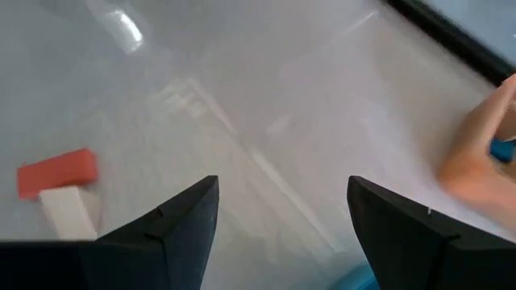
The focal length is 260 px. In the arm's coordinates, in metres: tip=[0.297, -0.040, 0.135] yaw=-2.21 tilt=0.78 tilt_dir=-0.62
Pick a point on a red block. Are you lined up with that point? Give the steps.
Red block: at (56, 171)
Spot straight below the gripper: (271, 227)
Gap right in the image ≈ -0.198 m
Gap up in the image ≈ 0.046 m
Image right, in the arm's axes = (cos(yaw), sin(yaw)) = (cos(-2.21), sin(-2.21)) = (-0.597, -0.803)
Image up, in the arm's axes = (-sin(yaw), cos(yaw)) = (0.803, -0.597)
Move = gap right * image right + gap up * image up = -0.198 * (-0.597, -0.803) + 0.046 * (0.803, -0.597) = (0.155, 0.132) m
Goal = tip + move = (0.297, -0.040) + (0.155, 0.132) = (0.452, 0.092) m
Length of the move = sqrt(0.155^2 + 0.132^2) = 0.204 m
Lined up (within 0.02 m)? 0.204 >= 0.02, so no
